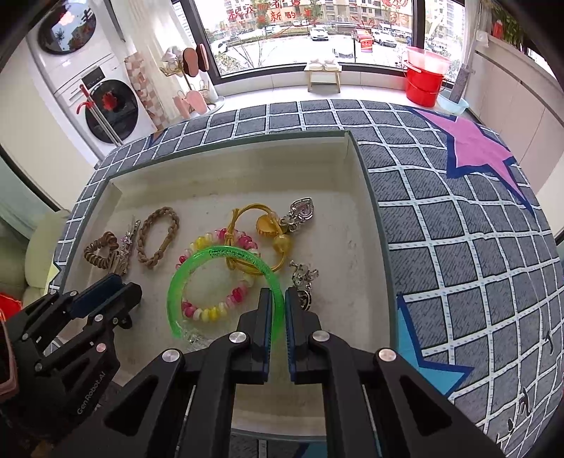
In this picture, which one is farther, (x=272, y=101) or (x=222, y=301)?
(x=272, y=101)

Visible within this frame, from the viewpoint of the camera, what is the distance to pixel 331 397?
4.9 cm

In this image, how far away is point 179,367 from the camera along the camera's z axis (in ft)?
0.199

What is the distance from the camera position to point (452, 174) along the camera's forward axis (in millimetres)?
162

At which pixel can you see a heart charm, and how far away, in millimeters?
(301, 211), 159 millimeters

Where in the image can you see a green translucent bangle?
(183, 278)

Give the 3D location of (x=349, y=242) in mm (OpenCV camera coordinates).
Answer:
(52, 2, 148)

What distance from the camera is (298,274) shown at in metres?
0.139

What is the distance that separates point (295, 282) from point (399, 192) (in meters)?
0.120

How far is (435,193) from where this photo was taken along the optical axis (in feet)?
0.505

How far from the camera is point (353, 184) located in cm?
16.4

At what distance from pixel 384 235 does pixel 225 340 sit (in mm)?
99

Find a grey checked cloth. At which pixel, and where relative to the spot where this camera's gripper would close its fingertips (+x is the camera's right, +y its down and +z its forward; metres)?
(458, 247), offset (0.146, -0.031, 0.000)

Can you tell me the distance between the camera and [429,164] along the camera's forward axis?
6.80 inches

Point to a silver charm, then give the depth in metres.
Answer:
[303,278], 0.136 metres

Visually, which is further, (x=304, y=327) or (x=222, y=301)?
(x=222, y=301)

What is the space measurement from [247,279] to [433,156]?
8.93 inches

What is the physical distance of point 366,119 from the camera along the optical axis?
0.220m

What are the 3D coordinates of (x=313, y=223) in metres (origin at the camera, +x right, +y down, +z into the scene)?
(0.028, -0.013, 0.161)

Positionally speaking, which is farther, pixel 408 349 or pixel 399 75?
pixel 399 75

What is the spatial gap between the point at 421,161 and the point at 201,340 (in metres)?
0.253
